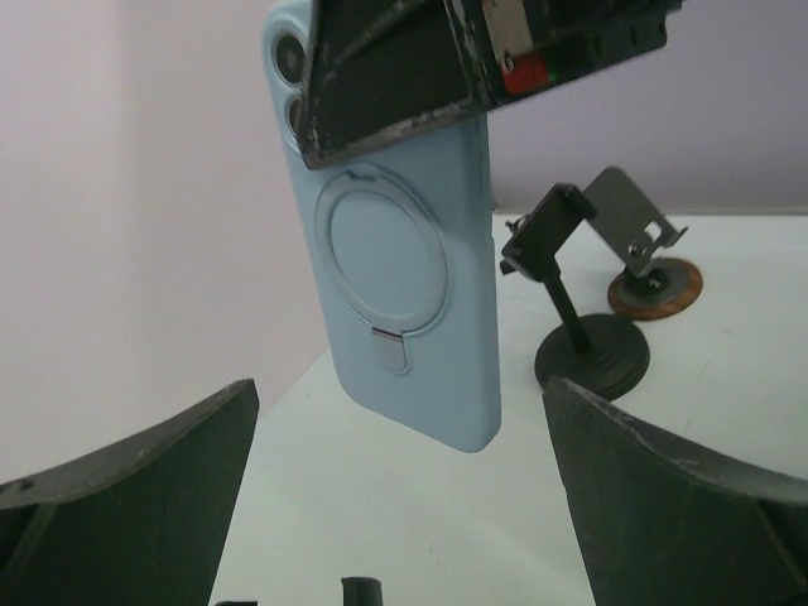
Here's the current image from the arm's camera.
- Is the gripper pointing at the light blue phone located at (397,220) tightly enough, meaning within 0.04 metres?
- Yes.
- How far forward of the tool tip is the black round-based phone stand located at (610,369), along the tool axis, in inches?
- About 6.6 inches.
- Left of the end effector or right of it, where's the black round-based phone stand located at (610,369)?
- Right.
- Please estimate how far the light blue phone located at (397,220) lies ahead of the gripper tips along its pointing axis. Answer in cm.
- About 3.6 centimetres.
